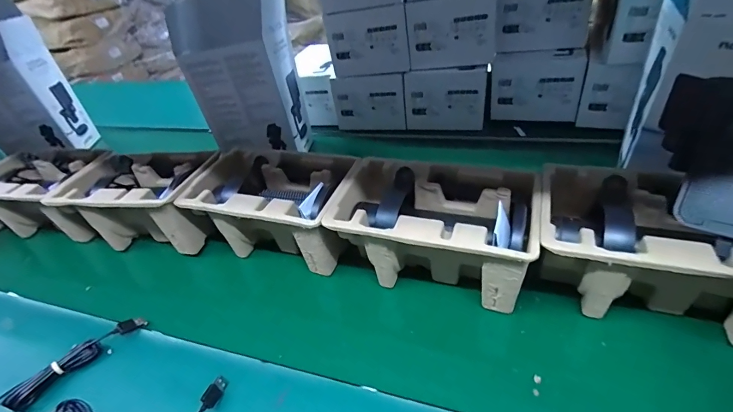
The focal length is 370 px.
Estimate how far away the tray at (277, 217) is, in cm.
51.7
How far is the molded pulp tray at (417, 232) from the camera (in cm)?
44.0
